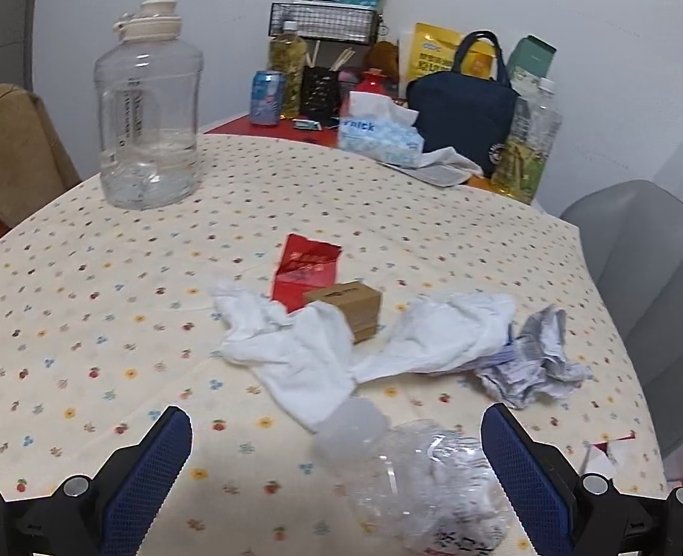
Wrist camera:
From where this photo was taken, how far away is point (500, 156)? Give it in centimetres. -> Roughly 61.1 cm
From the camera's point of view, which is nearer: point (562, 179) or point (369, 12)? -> Point (369, 12)
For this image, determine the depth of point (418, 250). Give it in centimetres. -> Roughly 37.2 cm
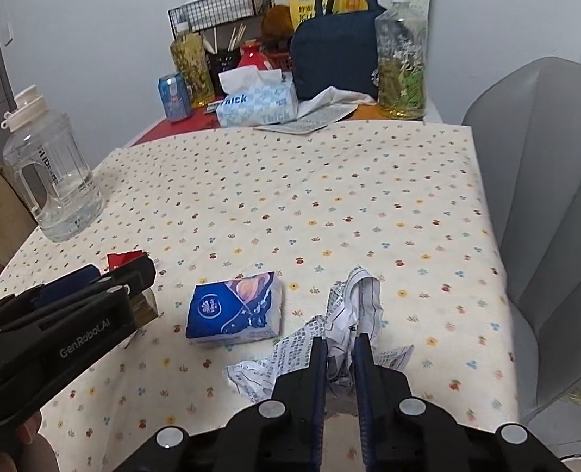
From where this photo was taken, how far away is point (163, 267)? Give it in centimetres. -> Roughly 33.2 cm
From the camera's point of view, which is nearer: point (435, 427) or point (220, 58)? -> Point (435, 427)
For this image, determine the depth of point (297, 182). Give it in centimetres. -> Roughly 40.9 cm
